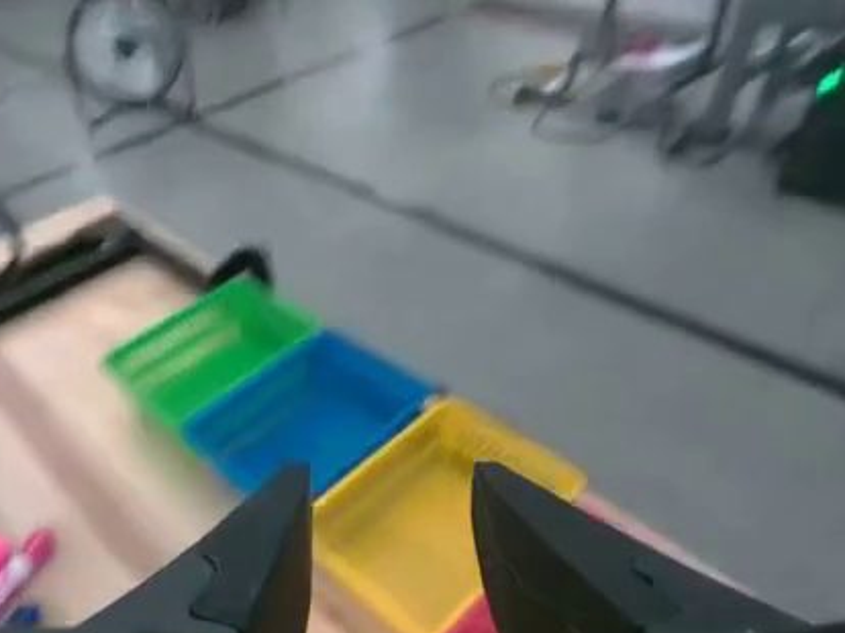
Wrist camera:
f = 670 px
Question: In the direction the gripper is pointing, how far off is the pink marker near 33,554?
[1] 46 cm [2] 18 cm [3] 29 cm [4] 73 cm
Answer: 3

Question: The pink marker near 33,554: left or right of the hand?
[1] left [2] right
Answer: 1

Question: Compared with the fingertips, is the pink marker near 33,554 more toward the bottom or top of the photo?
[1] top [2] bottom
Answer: 2

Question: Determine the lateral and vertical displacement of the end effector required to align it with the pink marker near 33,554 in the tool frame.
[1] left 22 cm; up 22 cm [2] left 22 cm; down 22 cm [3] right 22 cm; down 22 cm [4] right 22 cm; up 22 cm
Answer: 2

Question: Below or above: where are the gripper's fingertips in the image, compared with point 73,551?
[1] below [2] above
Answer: 2

